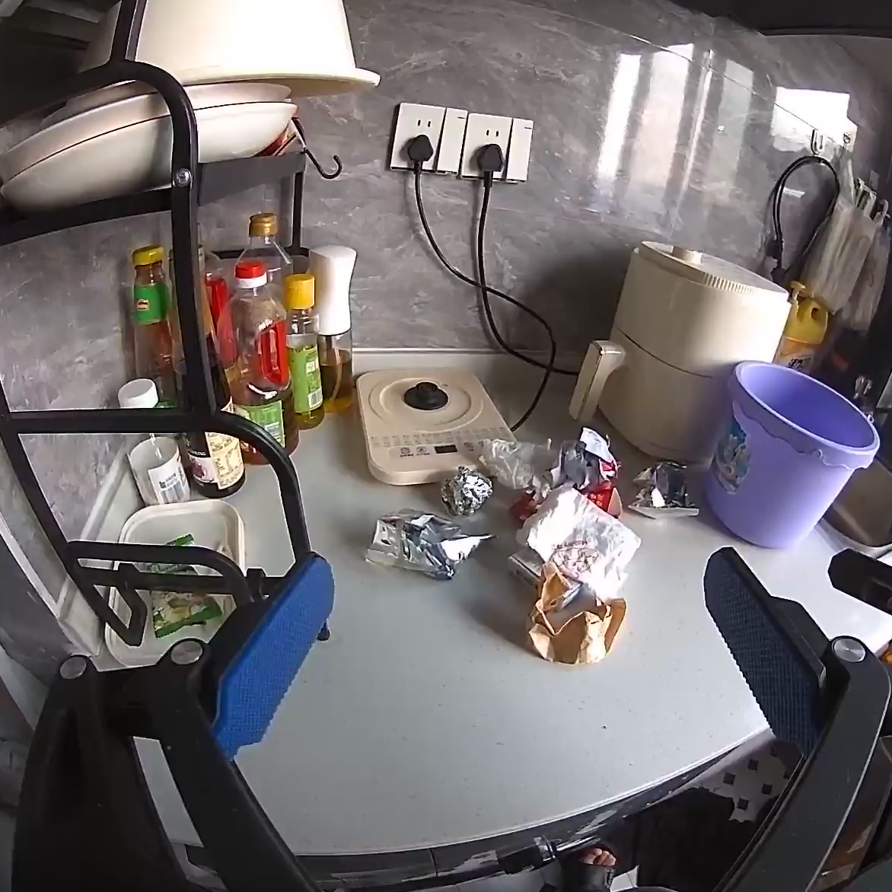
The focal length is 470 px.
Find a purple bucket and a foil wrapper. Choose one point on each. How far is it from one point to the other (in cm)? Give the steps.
Purple bucket: at (793, 439), depth ≈ 39.3 cm
Foil wrapper: at (409, 539), depth ≈ 37.2 cm
Offset across the image ≈ 36.3 cm
Depth offset = 39.3 - 37.2 = 2.1 cm
Distance = √(offset across the image² + depth offset²) = √(36.3² + 2.1²) = 36.4 cm
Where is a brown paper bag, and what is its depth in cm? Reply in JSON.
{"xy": [582, 638], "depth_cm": 33.1}
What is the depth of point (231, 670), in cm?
6.4
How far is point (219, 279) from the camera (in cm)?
41.2
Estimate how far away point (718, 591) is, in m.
0.104
